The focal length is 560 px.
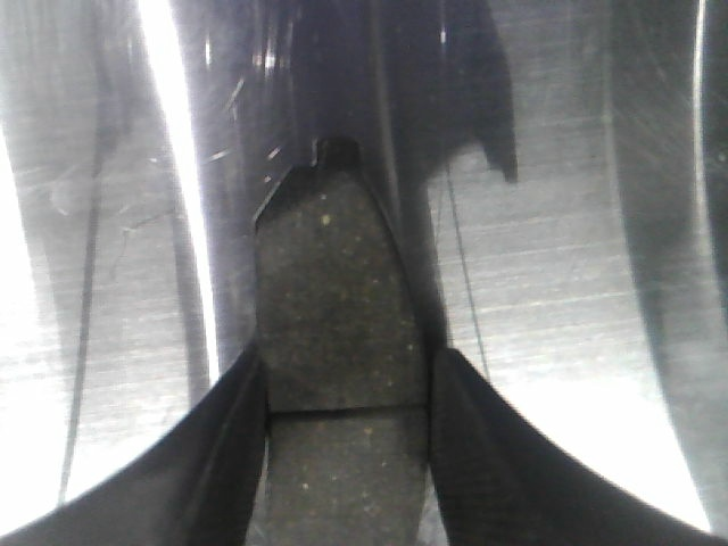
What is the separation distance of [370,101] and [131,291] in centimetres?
7.3

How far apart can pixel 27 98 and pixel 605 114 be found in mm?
135

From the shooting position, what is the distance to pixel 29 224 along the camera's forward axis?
0.438 ft

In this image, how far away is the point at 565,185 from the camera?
13.7cm

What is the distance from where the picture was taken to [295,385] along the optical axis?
11.7cm

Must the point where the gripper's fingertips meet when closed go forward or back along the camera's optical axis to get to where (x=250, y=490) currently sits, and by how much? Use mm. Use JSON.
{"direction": "back", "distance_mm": 22}

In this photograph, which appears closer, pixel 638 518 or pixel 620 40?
pixel 638 518

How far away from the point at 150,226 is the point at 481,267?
81 millimetres

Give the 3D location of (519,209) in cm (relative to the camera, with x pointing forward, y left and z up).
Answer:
(13.7, -4.2, 0.9)

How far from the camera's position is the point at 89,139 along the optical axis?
0.432ft

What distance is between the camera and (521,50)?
132 millimetres

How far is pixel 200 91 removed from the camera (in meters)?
0.13

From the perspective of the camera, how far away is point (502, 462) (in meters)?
0.08

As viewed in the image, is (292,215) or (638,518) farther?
(292,215)

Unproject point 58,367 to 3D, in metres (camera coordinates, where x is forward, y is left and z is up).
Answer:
(0.138, 0.071, -0.029)

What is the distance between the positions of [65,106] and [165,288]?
4.8 centimetres

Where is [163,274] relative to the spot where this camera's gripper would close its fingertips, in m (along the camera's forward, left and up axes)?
(0.015, 0.045, 0.024)

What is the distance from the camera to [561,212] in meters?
0.14

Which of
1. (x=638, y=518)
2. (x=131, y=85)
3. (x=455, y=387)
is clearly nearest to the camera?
(x=638, y=518)

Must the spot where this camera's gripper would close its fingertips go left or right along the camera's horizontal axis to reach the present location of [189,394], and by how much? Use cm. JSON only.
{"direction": "left", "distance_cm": 4.0}

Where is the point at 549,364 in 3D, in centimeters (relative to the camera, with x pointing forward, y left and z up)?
(14.2, -5.1, -2.9)

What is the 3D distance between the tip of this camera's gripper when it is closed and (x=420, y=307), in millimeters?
29

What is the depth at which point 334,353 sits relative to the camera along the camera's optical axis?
117 millimetres

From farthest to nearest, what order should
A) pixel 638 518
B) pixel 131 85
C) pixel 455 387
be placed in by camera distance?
pixel 131 85
pixel 455 387
pixel 638 518

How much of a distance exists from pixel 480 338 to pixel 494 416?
52 mm

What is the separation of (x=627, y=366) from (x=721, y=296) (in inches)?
1.14
